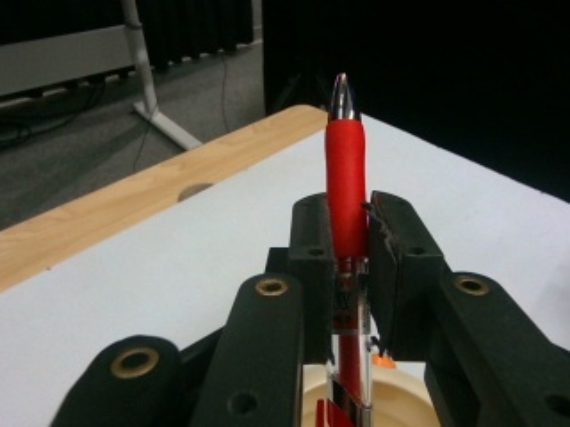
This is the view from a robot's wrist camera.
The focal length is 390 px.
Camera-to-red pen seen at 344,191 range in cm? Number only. 9.8
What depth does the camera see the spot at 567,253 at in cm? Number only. 33.0
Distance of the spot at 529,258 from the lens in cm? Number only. 32.5
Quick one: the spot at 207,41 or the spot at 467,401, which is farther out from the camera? spot at 207,41
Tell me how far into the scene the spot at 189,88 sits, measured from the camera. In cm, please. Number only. 208.1
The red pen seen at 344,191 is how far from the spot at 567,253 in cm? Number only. 33.7
